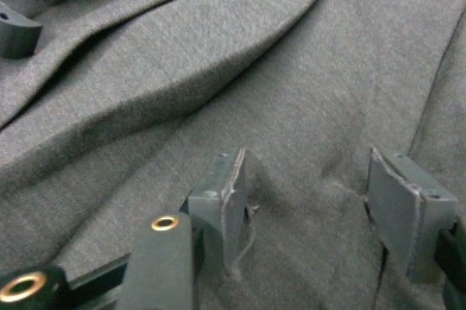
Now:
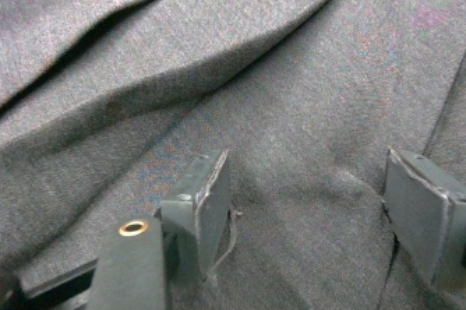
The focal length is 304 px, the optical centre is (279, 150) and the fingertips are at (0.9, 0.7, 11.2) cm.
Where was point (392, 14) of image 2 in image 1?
[369, 26]
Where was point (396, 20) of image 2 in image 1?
[373, 31]
